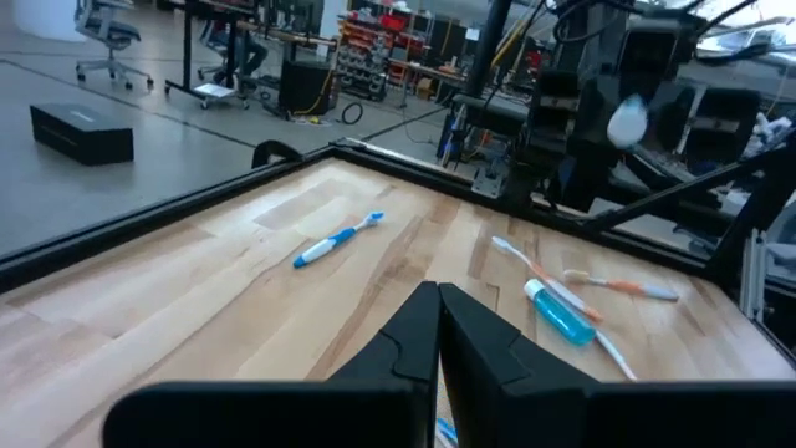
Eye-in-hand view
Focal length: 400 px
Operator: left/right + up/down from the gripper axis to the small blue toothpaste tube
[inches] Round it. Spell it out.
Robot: Right five inches, down five inches.
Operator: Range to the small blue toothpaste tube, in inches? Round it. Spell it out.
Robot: Thirteen inches.
